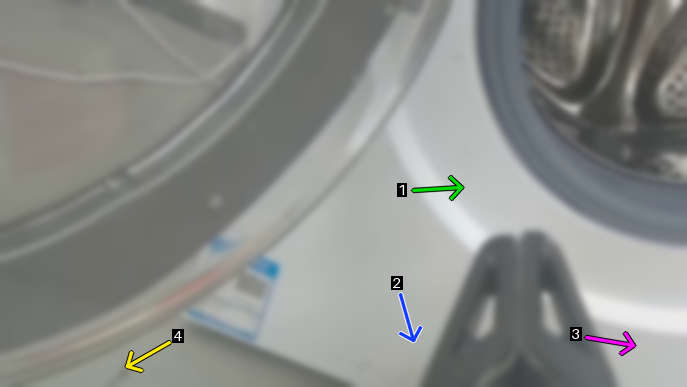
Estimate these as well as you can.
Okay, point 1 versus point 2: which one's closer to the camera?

Point 1

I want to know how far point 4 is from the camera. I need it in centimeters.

67.4 cm

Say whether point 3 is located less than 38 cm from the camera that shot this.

No

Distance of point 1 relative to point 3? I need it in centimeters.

20.7 cm

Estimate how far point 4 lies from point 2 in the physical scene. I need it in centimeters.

26.8 cm

